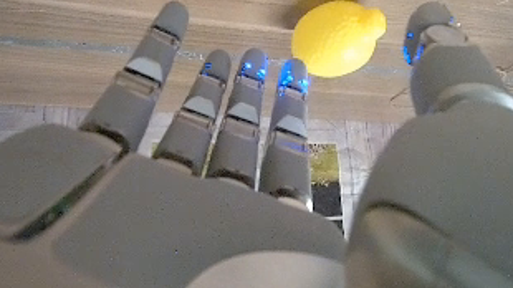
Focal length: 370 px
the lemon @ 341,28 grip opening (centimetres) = 6.7
